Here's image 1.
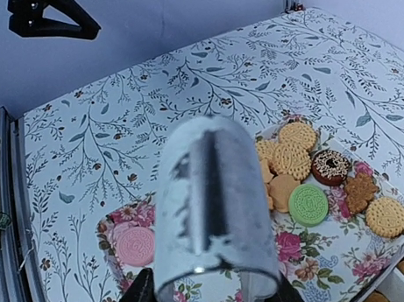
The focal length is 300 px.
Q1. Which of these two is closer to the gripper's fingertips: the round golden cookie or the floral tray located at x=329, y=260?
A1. the floral tray

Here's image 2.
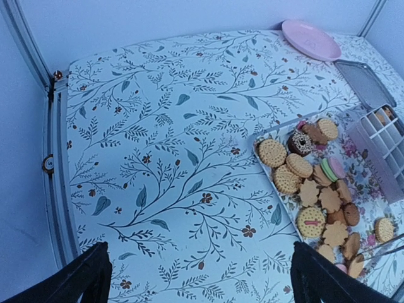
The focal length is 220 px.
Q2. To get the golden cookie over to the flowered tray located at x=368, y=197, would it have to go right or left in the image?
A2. right

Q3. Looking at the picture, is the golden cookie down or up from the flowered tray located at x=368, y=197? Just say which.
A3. up

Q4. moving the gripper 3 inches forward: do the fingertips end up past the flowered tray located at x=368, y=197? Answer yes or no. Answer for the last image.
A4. no

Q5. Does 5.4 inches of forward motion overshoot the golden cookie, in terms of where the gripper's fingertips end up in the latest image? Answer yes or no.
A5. no

